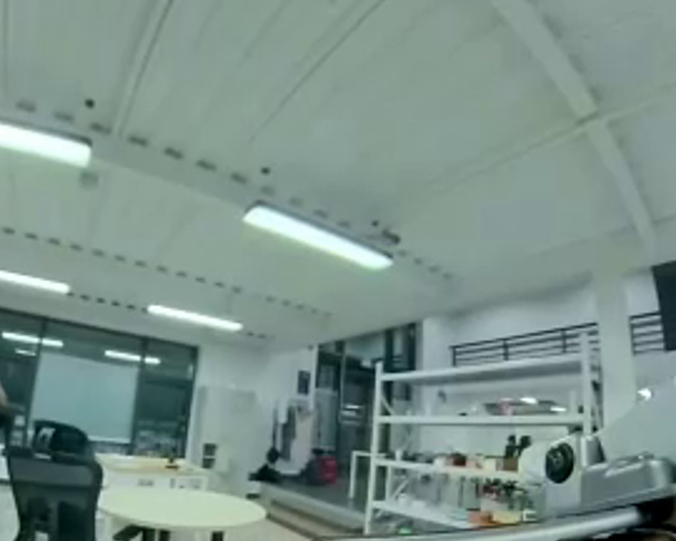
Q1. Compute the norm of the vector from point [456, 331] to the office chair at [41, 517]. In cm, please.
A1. About 908.4 cm

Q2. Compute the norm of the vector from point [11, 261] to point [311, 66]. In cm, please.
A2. About 411.6 cm

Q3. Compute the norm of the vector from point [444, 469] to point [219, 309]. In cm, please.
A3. About 331.1 cm

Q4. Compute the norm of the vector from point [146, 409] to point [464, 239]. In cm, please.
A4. About 494.6 cm

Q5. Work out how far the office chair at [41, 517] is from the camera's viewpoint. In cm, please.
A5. About 107.1 cm

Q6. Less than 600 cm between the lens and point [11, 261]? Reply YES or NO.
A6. YES

